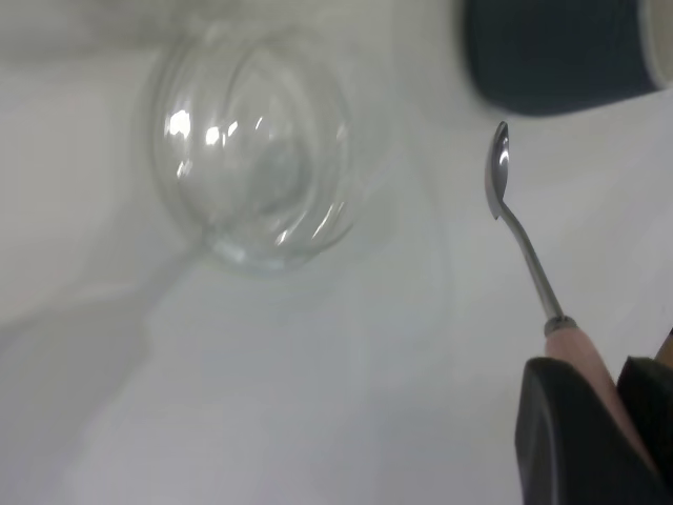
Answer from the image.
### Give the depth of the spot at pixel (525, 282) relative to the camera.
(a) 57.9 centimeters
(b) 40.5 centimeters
b

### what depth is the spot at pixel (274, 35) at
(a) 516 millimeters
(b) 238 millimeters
b

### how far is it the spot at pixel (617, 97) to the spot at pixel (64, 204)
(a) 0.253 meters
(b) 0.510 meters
a

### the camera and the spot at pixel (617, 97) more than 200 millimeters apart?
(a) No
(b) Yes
b

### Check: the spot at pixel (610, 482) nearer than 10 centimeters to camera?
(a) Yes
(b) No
a

